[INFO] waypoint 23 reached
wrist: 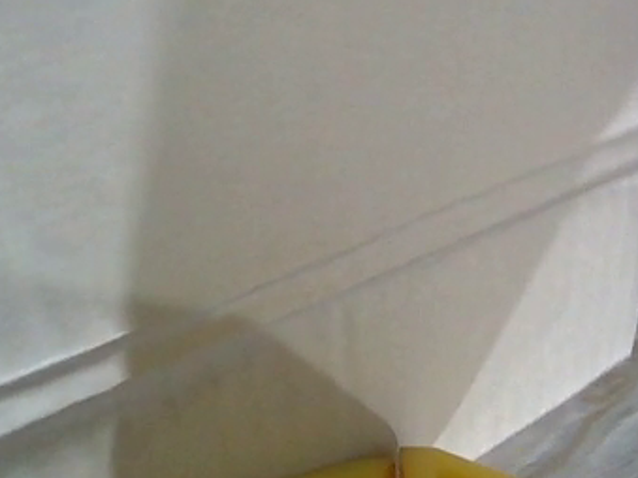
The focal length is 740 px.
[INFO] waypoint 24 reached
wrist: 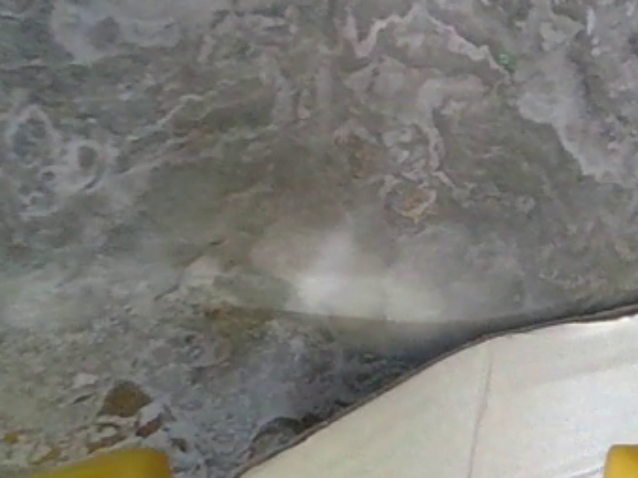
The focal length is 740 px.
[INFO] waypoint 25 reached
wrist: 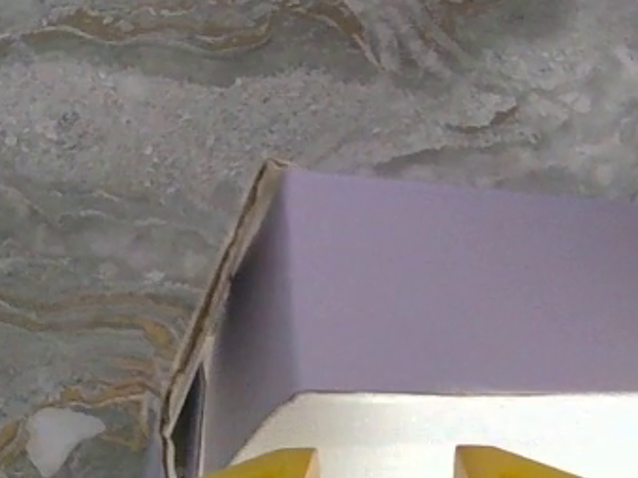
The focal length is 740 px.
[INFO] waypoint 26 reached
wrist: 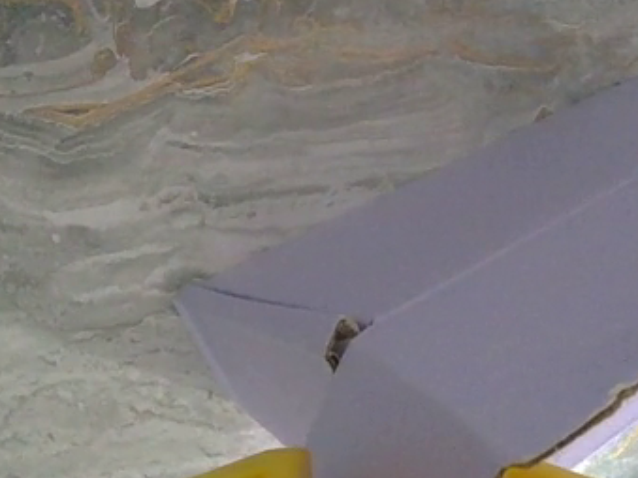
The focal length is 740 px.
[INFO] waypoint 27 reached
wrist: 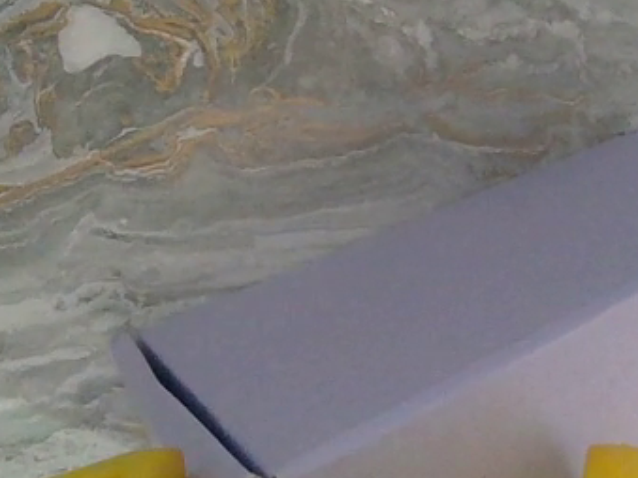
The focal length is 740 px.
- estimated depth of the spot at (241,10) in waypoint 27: 224 mm
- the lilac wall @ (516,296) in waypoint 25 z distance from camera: 113 mm
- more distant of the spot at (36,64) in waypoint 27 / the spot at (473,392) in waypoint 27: the spot at (36,64) in waypoint 27
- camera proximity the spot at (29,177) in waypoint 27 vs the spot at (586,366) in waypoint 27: the spot at (586,366) in waypoint 27
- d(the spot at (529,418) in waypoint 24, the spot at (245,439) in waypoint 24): 52 mm
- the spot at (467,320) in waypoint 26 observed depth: 102 mm
